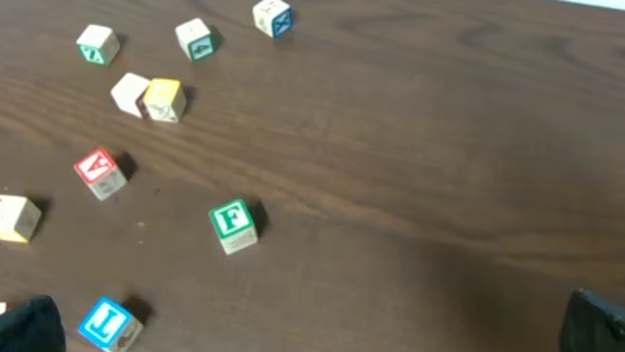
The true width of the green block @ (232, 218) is 3 cm.
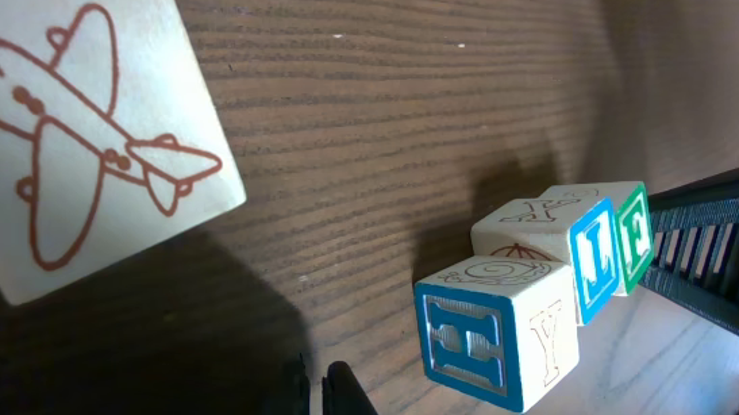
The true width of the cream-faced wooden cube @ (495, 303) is 4 cm.
